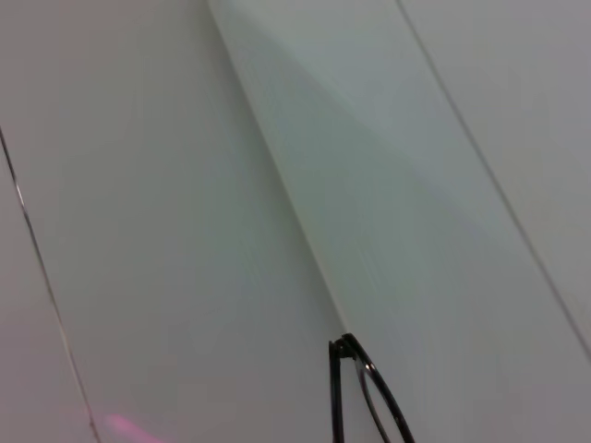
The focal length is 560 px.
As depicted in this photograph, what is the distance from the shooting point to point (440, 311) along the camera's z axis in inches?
24.45

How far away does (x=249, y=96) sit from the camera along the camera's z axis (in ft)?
2.756

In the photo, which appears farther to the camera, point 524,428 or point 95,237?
point 95,237

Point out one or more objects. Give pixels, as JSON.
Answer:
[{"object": "glasses", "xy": [367, 392]}]

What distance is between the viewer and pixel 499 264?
52.2 cm

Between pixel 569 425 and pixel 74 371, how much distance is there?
0.538 meters

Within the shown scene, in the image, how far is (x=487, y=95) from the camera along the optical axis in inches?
18.66

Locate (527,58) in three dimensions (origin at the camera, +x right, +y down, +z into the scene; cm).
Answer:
(17.3, -12.7, 43.2)

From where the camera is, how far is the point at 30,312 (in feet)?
2.215

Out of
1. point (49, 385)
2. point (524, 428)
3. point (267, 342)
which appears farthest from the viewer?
point (267, 342)

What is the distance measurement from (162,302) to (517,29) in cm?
52.1

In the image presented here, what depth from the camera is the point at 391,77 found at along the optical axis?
0.567 meters

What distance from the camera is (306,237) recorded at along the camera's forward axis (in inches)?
32.47

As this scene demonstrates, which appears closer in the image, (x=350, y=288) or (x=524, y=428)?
(x=524, y=428)

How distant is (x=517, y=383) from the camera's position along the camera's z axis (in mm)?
553

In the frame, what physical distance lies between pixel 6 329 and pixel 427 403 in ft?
1.688

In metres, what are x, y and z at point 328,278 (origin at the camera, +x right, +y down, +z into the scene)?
(0.038, 0.079, 0.812)

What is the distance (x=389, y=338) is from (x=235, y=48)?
1.555 ft
